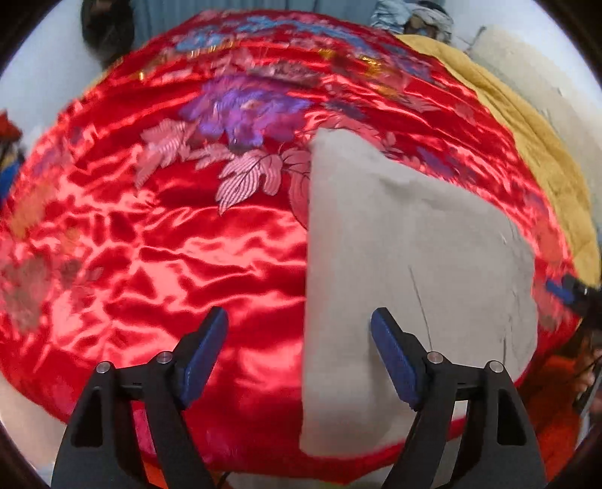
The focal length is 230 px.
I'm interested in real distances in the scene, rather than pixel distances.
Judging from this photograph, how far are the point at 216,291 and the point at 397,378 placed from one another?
0.429ft

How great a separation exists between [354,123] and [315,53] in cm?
23.5

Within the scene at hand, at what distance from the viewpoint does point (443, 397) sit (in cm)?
5.2

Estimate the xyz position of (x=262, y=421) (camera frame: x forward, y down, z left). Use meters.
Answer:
(0.121, 0.113, 0.024)

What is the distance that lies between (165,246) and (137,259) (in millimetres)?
29

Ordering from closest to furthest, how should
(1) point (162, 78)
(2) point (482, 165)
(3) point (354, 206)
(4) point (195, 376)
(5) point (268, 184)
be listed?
1. (4) point (195, 376)
2. (3) point (354, 206)
3. (5) point (268, 184)
4. (1) point (162, 78)
5. (2) point (482, 165)

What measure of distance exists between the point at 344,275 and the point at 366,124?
25.5 cm

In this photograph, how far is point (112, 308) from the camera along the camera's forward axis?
0.139 meters

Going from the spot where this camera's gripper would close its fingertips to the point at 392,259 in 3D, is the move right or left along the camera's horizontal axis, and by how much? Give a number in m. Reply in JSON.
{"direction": "right", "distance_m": 0.070}

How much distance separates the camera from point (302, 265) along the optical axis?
0.181 metres

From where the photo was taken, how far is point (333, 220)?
0.548ft

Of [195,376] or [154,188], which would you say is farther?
[154,188]

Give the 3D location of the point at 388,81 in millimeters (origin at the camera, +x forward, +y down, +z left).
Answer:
(387, -373, -199)

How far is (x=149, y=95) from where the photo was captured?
9.80 inches

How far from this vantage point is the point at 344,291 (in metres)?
0.147

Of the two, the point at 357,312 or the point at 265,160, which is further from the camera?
the point at 265,160

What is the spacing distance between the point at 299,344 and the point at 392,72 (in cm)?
59.8

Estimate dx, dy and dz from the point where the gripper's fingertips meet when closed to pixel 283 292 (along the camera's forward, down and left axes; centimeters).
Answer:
(3.7, -0.4, 1.1)

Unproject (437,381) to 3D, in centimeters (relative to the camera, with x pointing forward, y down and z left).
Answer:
(5.9, 4.5, -4.7)

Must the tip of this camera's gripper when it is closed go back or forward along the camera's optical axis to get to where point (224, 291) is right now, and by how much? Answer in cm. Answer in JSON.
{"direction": "forward", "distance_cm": 3.0}

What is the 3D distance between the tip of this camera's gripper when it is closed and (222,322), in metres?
0.044

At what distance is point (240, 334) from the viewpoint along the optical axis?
149 millimetres

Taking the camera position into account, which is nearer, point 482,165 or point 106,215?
point 106,215

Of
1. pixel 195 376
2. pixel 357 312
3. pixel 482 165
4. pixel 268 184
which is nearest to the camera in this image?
pixel 195 376

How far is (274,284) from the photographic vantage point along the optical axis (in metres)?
0.169

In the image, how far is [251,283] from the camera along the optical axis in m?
0.166

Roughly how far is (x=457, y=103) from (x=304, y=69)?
42.2 centimetres
